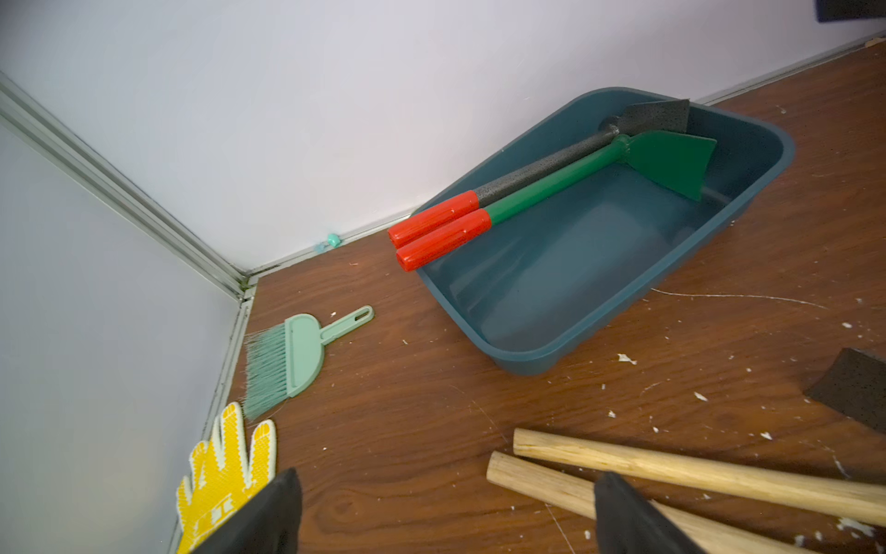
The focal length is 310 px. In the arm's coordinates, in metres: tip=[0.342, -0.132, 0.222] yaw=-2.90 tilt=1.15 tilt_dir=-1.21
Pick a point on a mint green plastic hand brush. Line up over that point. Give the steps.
Mint green plastic hand brush: pixel (284, 351)
Going straight down, the gripper lands at: (508, 530)
Offset right in the picture: about -0.275 m
Offset up in the picture: about 0.191 m
Picture right, in the arm's axes = (cos(yaw), sin(yaw)) = (cos(-2.90), sin(-2.90)) = (-0.971, -0.239)
Picture up, in the arm's axes = (-sin(yaw), cos(yaw)) = (0.239, -0.971)
Move = offset right * picture right + offset up * picture up = -0.275 * (-0.971, -0.239) + 0.191 * (0.239, -0.971) = (0.313, -0.120) m
Goal = tip + move = (0.342, -0.132) + (0.313, -0.120) = (0.655, -0.252) m
Distance to move = sqrt(0.313^2 + (-0.120)^2) = 0.335 m
Lined up before moving (within 0.02 m)? 0.335 >= 0.02, so no
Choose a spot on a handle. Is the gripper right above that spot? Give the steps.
Handle: pixel (358, 318)
Going straight down, the gripper lands at: (508, 530)
Offset right in the picture: about -0.173 m
Offset up in the picture: about 0.225 m
Picture right, in the arm's axes = (cos(yaw), sin(yaw)) = (cos(-2.90), sin(-2.90)) = (-0.971, -0.239)
Picture up, in the arm's axes = (-sin(yaw), cos(yaw)) = (0.239, -0.971)
Move = offset right * picture right + offset up * picture up = -0.173 * (-0.971, -0.239) + 0.225 * (0.239, -0.971) = (0.222, -0.177) m
Goal = tip + move = (0.342, -0.132) + (0.222, -0.177) = (0.564, -0.309) m
Distance to move = sqrt(0.222^2 + (-0.177)^2) = 0.284 m
Lined up (within 0.02 m)? 0.284 >= 0.02, so no
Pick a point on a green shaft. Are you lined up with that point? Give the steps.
Green shaft: pixel (564, 177)
Going straight down, the gripper lands at: (508, 530)
Offset right in the picture: about 0.116 m
Offset up in the picture: about 0.324 m
Picture right, in the arm's axes = (cos(yaw), sin(yaw)) = (cos(-2.90), sin(-2.90)) = (-0.971, -0.239)
Picture up, in the arm's axes = (-sin(yaw), cos(yaw)) = (0.239, -0.971)
Move = offset right * picture right + offset up * picture up = 0.116 * (-0.971, -0.239) + 0.324 * (0.239, -0.971) = (-0.035, -0.342) m
Goal = tip + move = (0.342, -0.132) + (-0.035, -0.342) = (0.307, -0.474) m
Distance to move = sqrt((-0.035)^2 + (-0.342)^2) = 0.344 m
Lined up (within 0.02 m)? 0.344 >= 0.02, so no
